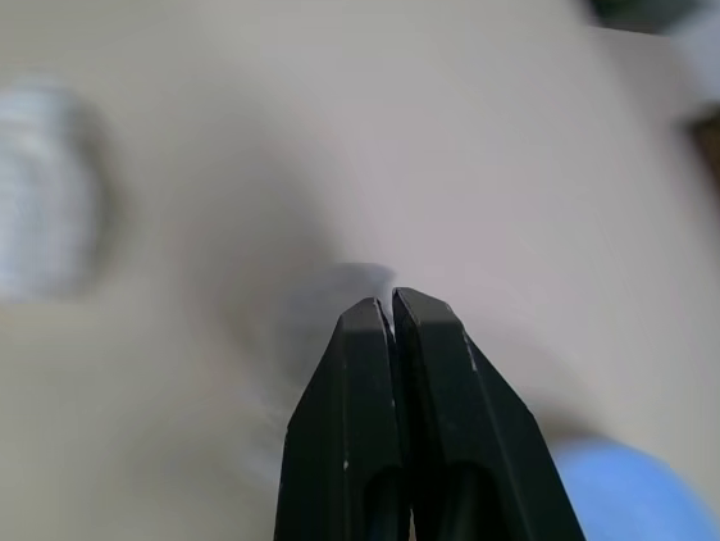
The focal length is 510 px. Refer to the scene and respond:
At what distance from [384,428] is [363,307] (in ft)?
0.087

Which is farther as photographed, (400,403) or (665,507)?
(665,507)

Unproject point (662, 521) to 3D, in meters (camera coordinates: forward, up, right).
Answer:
(0.230, -0.114, 0.138)

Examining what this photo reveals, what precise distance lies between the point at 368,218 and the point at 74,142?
10.5cm

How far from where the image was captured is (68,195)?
0.134 m

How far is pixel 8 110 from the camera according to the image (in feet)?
0.435

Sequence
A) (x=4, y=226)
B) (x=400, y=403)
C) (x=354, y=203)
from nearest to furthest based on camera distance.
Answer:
(x=400, y=403) < (x=4, y=226) < (x=354, y=203)

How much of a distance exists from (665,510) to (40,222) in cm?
27.4

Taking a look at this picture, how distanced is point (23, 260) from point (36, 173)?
0.026 m

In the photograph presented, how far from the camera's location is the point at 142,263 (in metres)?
0.139

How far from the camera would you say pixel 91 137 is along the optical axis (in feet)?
0.473

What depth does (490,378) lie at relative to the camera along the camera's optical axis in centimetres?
6.8

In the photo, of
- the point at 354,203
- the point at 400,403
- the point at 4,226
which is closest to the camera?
the point at 400,403

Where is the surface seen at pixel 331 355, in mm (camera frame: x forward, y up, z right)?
(72, -12, -4)

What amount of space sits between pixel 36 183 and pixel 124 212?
23 mm

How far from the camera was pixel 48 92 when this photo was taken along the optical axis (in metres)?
0.141

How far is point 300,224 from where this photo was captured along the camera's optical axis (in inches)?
7.08

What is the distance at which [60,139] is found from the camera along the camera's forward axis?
138mm

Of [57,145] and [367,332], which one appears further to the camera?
[57,145]

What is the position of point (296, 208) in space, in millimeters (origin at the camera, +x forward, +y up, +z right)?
(182, 22, -23)

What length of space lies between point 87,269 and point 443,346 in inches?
4.04

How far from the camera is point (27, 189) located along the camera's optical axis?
128 mm
